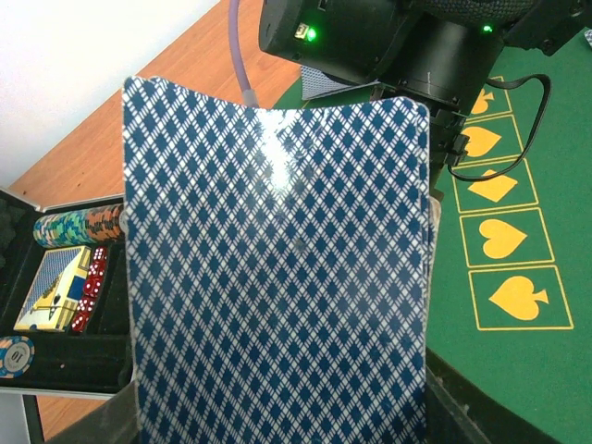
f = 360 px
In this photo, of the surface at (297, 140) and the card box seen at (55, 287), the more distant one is the card box seen at (55, 287).
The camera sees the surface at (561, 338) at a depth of 22.8 cm.
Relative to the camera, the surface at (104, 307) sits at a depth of 37.3 cm.
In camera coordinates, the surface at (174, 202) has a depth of 6.5 cm.
